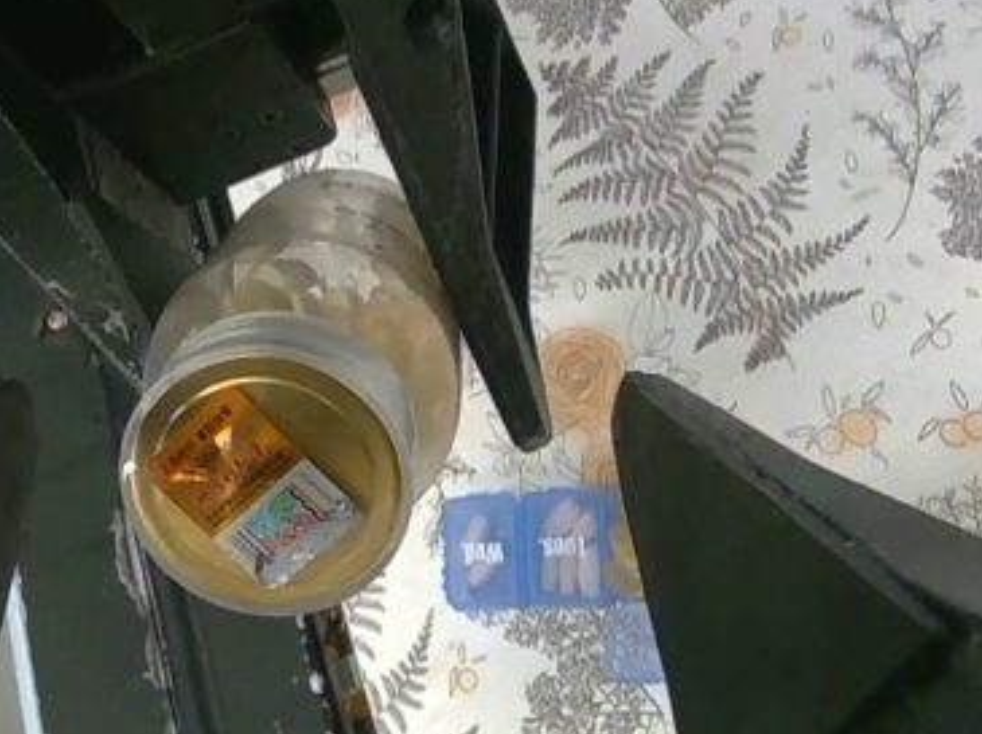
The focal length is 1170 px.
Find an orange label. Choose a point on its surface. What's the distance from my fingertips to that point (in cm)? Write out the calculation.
Where the fingertips would meet: at (322, 396), depth ≈ 14.9 cm
Orange label: at (235, 455), depth ≈ 15.2 cm
Forward = object depth - fingertip depth = 15.2 - 14.9 = 0.3 cm
Right of the fingertips ≈ -1.1 cm
Down from the fingertips ≈ 0.8 cm
Total distance = sqrt(forward^2 + right^2 + down^2) = sqrt(0.3^2 + (-1.1)^2 + 0.8^2) = 1.4 cm
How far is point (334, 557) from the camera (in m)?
0.156
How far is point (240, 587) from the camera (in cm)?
15.7
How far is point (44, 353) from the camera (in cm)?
53.3
